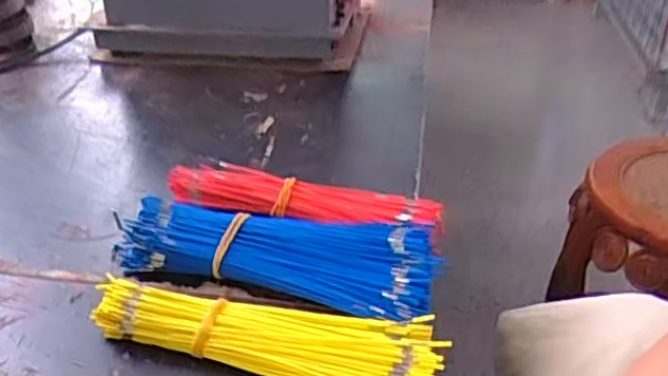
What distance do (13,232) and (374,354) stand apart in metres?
0.345

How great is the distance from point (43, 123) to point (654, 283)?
0.787 metres

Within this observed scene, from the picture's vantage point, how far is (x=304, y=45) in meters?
0.882

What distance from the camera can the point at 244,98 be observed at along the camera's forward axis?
83.0 cm

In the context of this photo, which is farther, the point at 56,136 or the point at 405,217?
the point at 56,136

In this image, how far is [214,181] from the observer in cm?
63.2

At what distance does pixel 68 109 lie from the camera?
2.664 ft

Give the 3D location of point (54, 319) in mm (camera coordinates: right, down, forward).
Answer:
(-210, 98, 503)

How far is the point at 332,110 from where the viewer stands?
80.0 cm

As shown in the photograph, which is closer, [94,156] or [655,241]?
[94,156]

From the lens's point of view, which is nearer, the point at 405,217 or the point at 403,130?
the point at 405,217

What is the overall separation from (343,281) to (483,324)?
0.822 metres

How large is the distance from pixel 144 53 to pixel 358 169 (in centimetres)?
36.1

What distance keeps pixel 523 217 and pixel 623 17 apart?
0.791m

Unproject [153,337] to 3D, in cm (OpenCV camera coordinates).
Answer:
(-12.6, 10.4, 47.2)

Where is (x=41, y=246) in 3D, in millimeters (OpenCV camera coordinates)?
(-249, 50, 575)

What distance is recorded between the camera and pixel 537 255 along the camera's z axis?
151.9cm

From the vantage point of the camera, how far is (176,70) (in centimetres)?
89.5

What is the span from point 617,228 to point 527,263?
54.6 cm

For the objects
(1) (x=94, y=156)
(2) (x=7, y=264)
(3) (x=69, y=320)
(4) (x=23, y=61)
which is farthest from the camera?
(4) (x=23, y=61)

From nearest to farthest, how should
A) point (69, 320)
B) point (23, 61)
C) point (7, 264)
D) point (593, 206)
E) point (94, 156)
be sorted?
1. point (69, 320)
2. point (7, 264)
3. point (94, 156)
4. point (23, 61)
5. point (593, 206)

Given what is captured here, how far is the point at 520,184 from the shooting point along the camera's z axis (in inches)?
70.27

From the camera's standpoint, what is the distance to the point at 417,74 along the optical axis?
0.825 m
